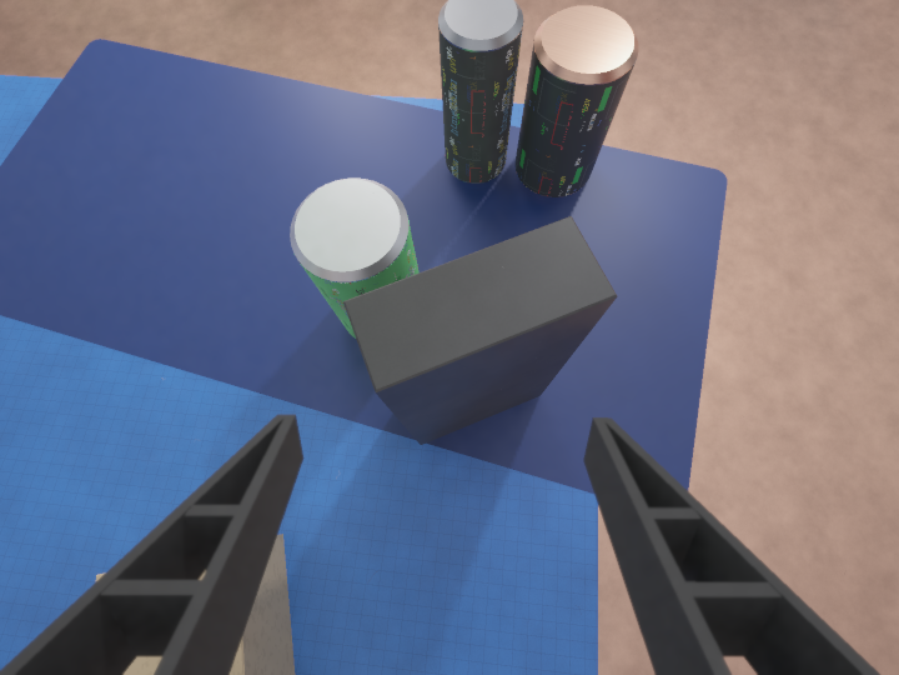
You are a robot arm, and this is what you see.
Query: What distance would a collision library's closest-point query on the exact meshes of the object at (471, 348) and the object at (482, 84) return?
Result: around 152mm
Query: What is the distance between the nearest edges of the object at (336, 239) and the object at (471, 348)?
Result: around 40mm
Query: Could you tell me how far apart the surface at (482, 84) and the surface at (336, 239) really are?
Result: around 149mm
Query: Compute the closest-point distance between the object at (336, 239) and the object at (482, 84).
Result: around 100mm
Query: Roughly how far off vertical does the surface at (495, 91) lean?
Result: around 0 deg
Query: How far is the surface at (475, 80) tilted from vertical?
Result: around 0 deg
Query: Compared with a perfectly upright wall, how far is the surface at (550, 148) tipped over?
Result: around 0 deg
